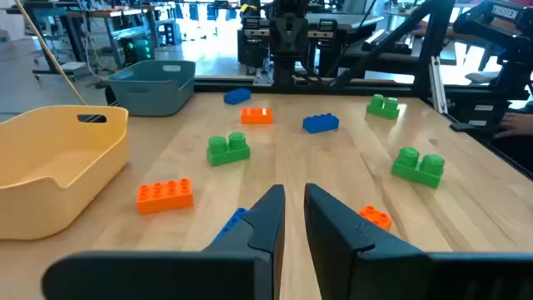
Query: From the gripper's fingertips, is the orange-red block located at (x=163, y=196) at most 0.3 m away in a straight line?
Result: Yes.
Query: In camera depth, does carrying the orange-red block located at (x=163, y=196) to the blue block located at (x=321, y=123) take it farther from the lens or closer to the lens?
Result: Farther.
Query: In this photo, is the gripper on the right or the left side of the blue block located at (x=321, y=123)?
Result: Left.
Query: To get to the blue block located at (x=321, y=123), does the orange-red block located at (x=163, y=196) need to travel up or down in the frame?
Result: Up.
